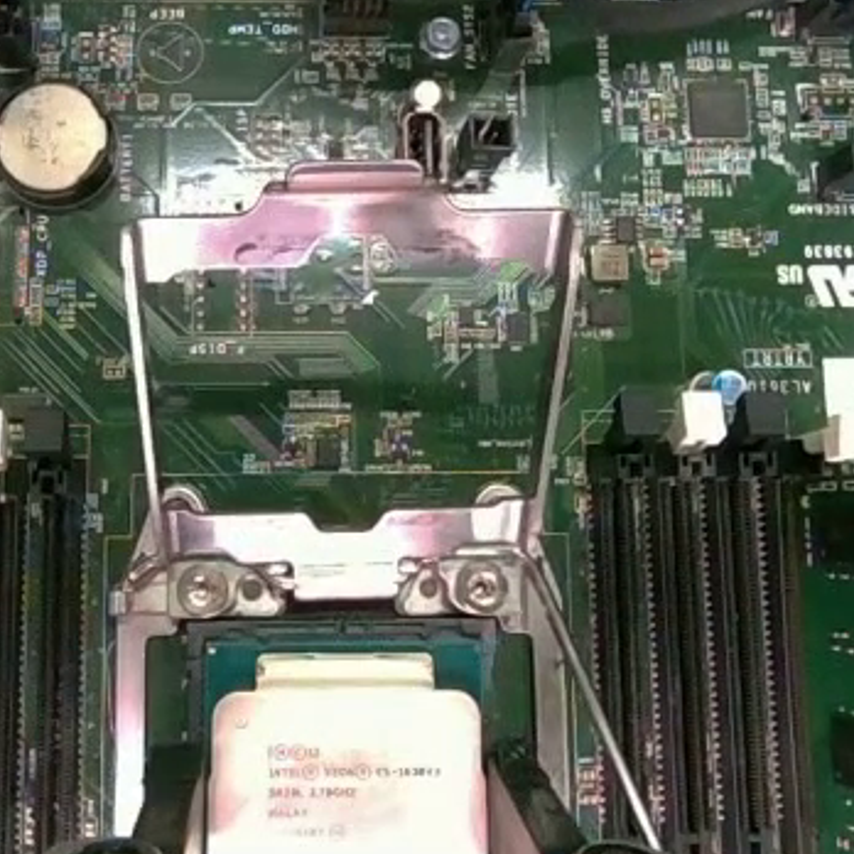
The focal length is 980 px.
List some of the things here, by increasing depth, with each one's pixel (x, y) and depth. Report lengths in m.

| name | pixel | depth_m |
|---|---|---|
| silver screw | [202, 590] | 0.160 |
| silver screw | [482, 585] | 0.162 |
| silver screw | [442, 38] | 0.181 |

